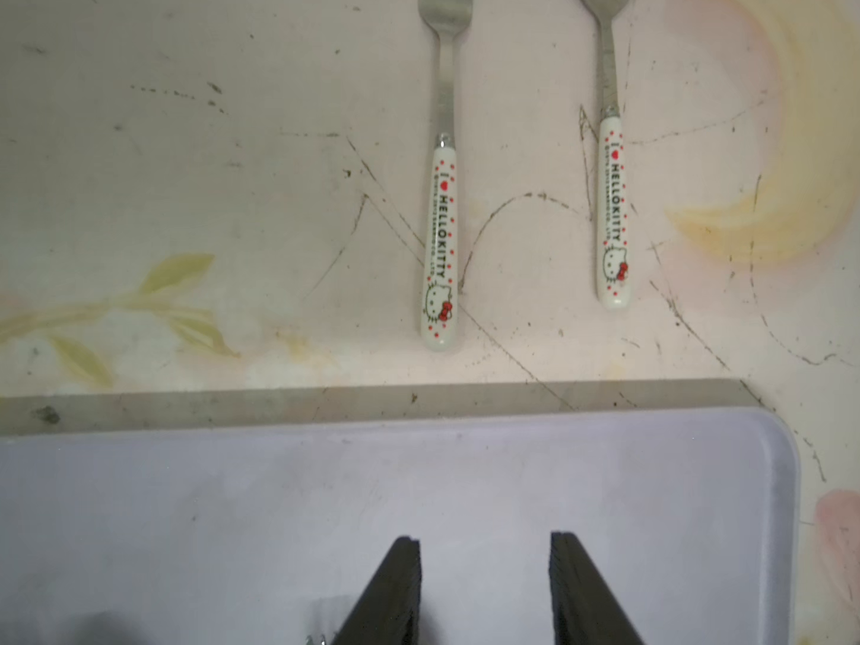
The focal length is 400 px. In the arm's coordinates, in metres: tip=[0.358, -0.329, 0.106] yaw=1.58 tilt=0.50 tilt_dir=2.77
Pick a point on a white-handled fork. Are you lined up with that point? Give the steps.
White-handled fork: pixel (441, 230)
Where the gripper would land: (447, 449)
Error right in the picture ≈ -0.003 m
Error up in the picture ≈ 0.091 m
Picture right, in the arm's axes = (cos(yaw), sin(yaw)) = (cos(1.58), sin(1.58)) = (-0.009, 1.000)
Picture up, in the arm's axes = (-sin(yaw), cos(yaw)) = (-1.000, -0.009)
Move = error right × picture right + error up × picture up = -0.003 × (-0.009, 1.000) + 0.091 × (-1.000, -0.009) = (-0.091, -0.004) m
Target = tip + move = (0.358, -0.329) + (-0.091, -0.004) = (0.267, -0.333) m
Distance to move = √((-0.091)² + (-0.004)²) = 0.091 m
Lined up (within 0.02 m)? 0.091 ≥ 0.02, so no
